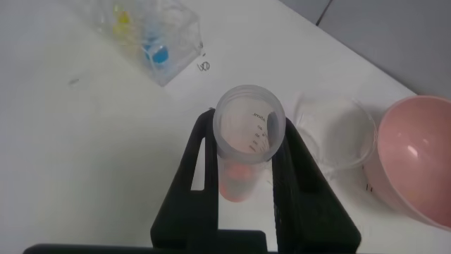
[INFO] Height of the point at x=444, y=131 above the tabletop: 4 cm.
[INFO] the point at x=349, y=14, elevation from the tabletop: 5 cm.
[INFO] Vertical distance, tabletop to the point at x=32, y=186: 0 cm.
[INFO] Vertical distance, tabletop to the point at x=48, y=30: 0 cm.
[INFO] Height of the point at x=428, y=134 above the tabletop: 3 cm.
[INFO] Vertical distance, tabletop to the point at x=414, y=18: 9 cm.
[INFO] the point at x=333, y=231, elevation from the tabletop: 22 cm.
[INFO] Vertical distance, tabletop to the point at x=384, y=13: 8 cm.
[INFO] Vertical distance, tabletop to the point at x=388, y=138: 3 cm.
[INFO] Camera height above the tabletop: 29 cm.
